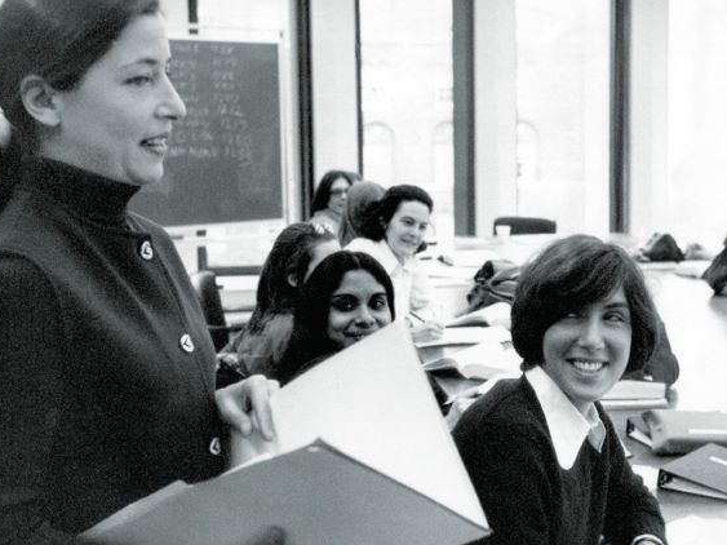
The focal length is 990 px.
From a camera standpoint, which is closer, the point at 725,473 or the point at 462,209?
the point at 725,473

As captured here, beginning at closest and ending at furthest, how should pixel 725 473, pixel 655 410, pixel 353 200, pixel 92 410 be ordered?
pixel 92 410 < pixel 725 473 < pixel 655 410 < pixel 353 200

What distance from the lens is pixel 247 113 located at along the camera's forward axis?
6.37m

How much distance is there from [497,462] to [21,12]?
0.88 meters

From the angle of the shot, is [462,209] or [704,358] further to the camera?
[462,209]

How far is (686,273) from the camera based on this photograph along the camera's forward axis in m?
4.88

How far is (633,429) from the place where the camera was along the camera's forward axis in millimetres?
2248

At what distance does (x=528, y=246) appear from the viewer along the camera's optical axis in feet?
20.0

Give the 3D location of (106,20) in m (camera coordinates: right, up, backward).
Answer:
(-0.26, 0.26, -1.04)

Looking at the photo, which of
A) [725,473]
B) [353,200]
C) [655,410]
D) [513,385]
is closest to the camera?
[513,385]

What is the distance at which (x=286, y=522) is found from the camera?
0.93 meters

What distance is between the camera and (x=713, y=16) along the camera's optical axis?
28.2ft

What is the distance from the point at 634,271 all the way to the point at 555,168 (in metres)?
7.12

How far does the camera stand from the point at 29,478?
0.94m

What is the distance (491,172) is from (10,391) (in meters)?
7.58

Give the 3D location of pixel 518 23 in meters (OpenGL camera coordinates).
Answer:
(1.30, 2.09, -8.28)

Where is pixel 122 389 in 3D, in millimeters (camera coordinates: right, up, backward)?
(-247, -120, -1030)

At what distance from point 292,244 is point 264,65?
137 inches

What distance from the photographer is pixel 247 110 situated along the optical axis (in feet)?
20.9

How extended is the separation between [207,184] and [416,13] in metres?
3.01

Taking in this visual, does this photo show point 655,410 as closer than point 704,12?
Yes

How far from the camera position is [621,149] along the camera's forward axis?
8.52 m

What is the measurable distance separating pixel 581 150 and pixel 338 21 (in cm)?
238
